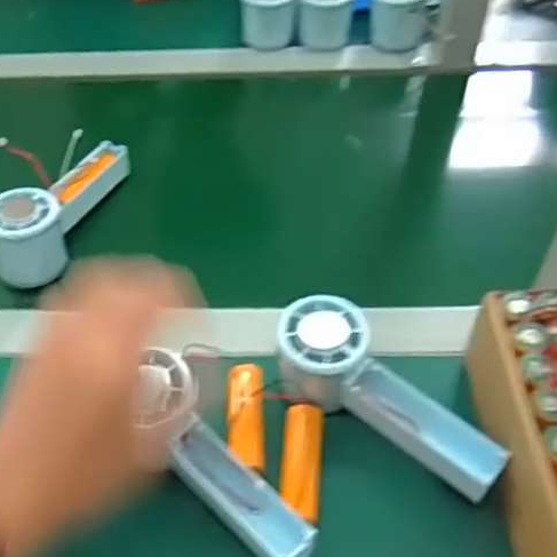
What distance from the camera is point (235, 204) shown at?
116.3 cm

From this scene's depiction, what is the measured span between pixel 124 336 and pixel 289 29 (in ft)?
1.68

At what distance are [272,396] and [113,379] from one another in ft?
0.55

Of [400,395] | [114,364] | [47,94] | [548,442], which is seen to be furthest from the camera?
[47,94]

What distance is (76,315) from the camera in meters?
0.36

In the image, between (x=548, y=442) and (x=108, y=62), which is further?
(x=108, y=62)

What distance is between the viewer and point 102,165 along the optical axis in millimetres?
601

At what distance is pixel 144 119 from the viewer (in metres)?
1.04

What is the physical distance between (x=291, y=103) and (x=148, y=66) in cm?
36.9

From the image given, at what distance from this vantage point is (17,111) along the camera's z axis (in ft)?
3.04

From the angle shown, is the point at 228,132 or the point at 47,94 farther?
the point at 228,132

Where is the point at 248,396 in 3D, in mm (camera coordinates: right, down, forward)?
(-20, 76, 477)

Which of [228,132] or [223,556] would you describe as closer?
[223,556]

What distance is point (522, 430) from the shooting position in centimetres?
41.6

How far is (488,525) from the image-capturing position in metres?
0.45

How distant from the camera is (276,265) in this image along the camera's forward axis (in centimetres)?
121.5

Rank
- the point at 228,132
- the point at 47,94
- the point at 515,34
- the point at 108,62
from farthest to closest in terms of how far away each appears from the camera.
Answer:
the point at 228,132 → the point at 47,94 → the point at 515,34 → the point at 108,62

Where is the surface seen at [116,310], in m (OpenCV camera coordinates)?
(-0.082, 0.016, 0.359)

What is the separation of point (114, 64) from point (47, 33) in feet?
0.54

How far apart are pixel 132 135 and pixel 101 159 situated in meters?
0.47

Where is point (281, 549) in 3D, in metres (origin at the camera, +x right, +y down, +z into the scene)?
(0.001, 0.141, 0.394)

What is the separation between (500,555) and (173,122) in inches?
31.02

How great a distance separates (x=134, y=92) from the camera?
1.01 m
